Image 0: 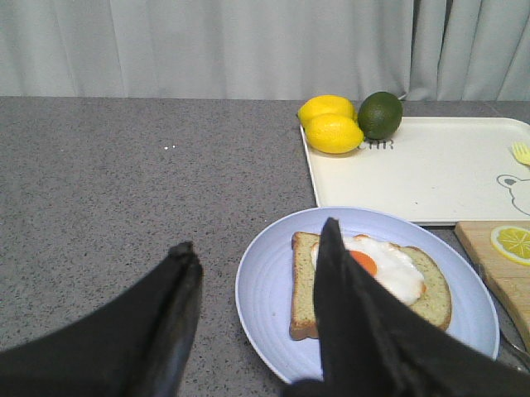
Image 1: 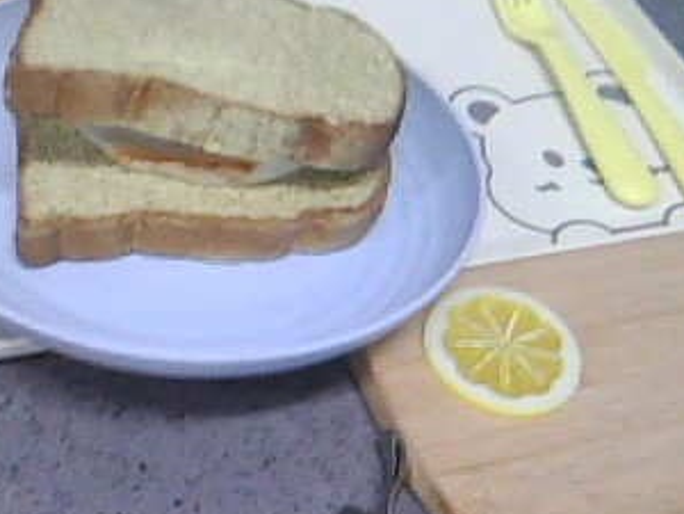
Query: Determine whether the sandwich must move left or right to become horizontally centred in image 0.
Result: Left
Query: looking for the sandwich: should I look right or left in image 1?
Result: Left
